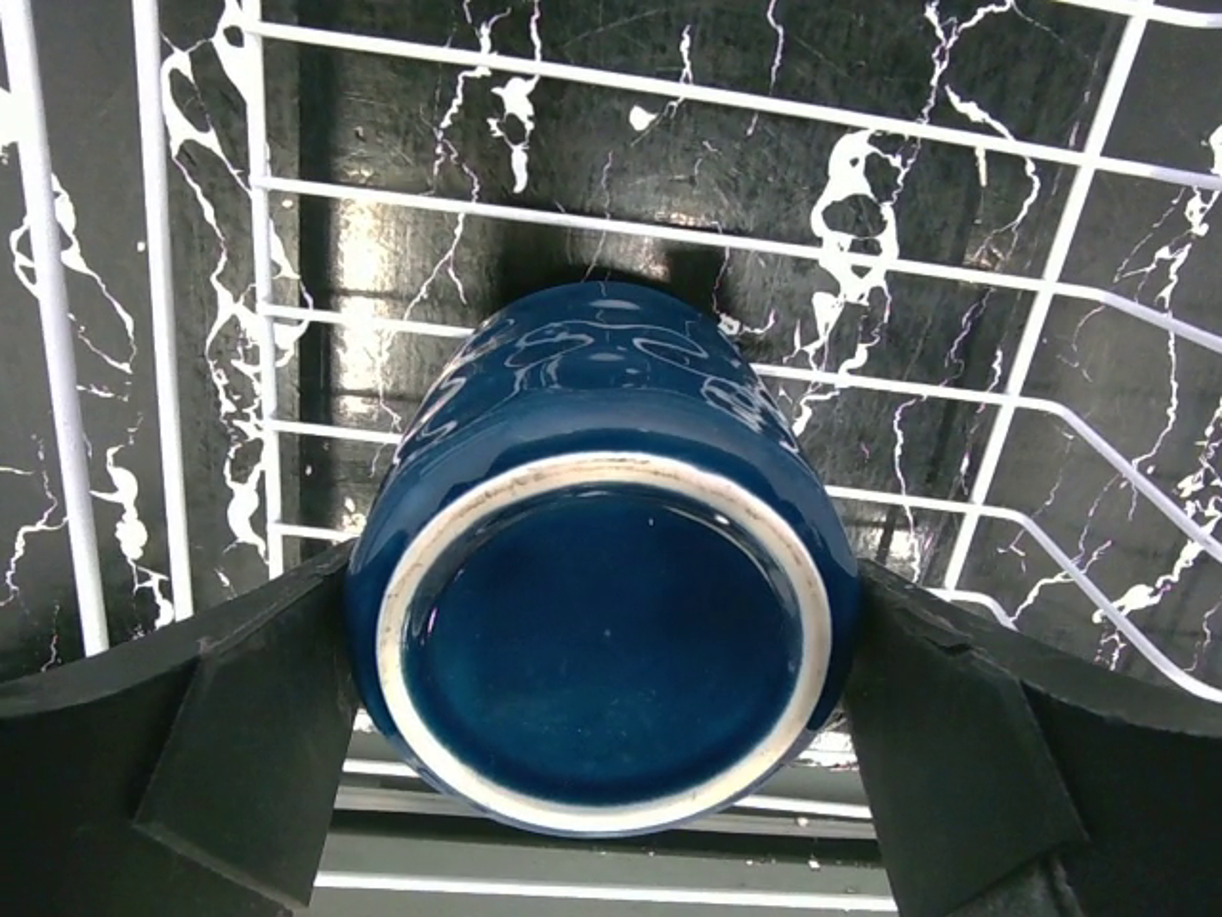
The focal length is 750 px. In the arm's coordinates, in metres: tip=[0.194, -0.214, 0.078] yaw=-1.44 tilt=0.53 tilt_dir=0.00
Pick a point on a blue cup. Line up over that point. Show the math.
Blue cup: pixel (604, 572)
Going straight down, the gripper lands at: (604, 562)
Offset right in the picture ≈ -0.003 m
Offset up in the picture ≈ 0.017 m
Picture right, in the arm's axes = (cos(yaw), sin(yaw)) = (cos(-1.44), sin(-1.44)) = (0.130, -0.991)
Picture up, in the arm's axes = (-sin(yaw), cos(yaw)) = (0.991, 0.130)
Move = offset right · picture right + offset up · picture up = -0.003 · (0.130, -0.991) + 0.017 · (0.991, 0.130) = (0.016, 0.005) m
Target = tip + move = (0.194, -0.214) + (0.016, 0.005) = (0.210, -0.209) m
Distance to move = √(0.016² + 0.005²) = 0.017 m
Already lined up (within 0.02 m)? 0.017 < 0.02, so yes
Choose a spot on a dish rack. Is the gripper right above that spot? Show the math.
Dish rack: pixel (281, 425)
Going straight down, the gripper lands at: (604, 562)
Offset right in the picture ≈ -0.079 m
Offset up in the picture ≈ 0.014 m
Picture right, in the arm's axes = (cos(yaw), sin(yaw)) = (cos(-1.44), sin(-1.44)) = (0.130, -0.991)
Picture up, in the arm's axes = (-sin(yaw), cos(yaw)) = (0.991, 0.130)
Move = offset right · picture right + offset up · picture up = -0.079 · (0.130, -0.991) + 0.014 · (0.991, 0.130) = (0.004, 0.080) m
Target = tip + move = (0.194, -0.214) + (0.004, 0.080) = (0.198, -0.134) m
Distance to move = √(0.004² + 0.080²) = 0.080 m
Lined up (within 0.02 m)? 0.080 ≥ 0.02, so no
